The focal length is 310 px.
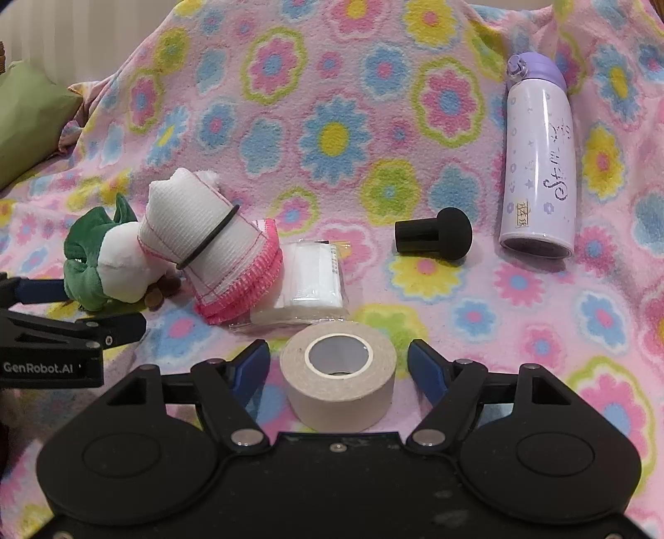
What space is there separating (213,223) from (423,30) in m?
0.24

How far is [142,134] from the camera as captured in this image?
0.29 metres

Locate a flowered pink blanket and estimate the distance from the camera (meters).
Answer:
[332, 133], 0.248 meters

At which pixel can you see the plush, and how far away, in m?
[106, 265], 0.151 m

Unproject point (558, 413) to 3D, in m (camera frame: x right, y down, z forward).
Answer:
(0.052, 0.033, 0.055)

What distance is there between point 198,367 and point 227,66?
299mm

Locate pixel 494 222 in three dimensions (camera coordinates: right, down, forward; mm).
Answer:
(130, -45, 237)

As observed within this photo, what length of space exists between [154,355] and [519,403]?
0.579 feet

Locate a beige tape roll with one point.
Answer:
(338,375)

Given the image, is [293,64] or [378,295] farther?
[293,64]

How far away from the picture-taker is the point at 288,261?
0.18m

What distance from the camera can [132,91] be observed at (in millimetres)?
265

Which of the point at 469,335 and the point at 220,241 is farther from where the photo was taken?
the point at 469,335

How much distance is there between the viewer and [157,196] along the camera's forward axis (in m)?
0.12

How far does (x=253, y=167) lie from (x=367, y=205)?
11.2 centimetres

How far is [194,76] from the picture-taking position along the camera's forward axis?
259mm

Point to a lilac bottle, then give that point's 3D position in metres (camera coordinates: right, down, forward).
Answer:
(538, 162), at (0.147, -0.084, 0.186)

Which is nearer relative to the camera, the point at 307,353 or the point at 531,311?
the point at 307,353

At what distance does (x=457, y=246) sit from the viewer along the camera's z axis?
206 mm

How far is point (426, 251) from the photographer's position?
227 millimetres

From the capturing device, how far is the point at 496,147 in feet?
0.76
